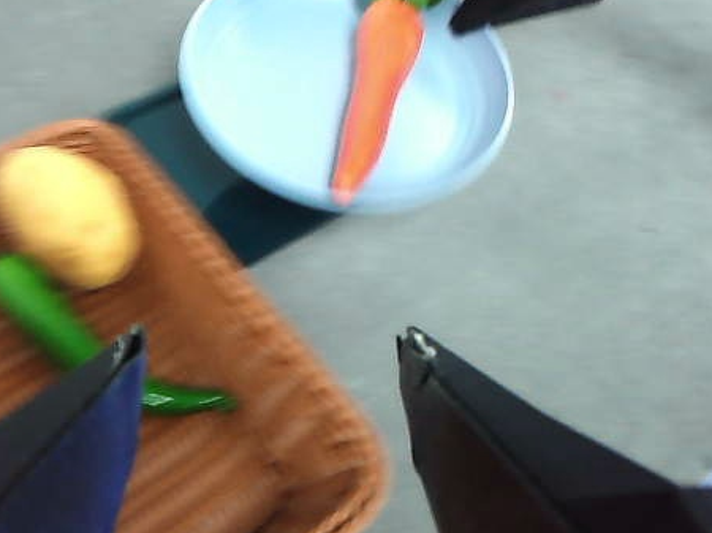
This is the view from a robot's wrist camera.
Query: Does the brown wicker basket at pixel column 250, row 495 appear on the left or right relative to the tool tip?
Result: Left.
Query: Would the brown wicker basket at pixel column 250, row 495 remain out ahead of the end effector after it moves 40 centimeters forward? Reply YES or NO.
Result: NO.
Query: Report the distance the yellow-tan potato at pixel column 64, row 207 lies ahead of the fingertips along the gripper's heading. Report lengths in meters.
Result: ~0.272 meters.
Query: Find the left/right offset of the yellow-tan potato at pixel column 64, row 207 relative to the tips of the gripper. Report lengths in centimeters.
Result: Left 11.9 centimeters.
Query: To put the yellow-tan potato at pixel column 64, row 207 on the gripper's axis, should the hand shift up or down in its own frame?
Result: Down.
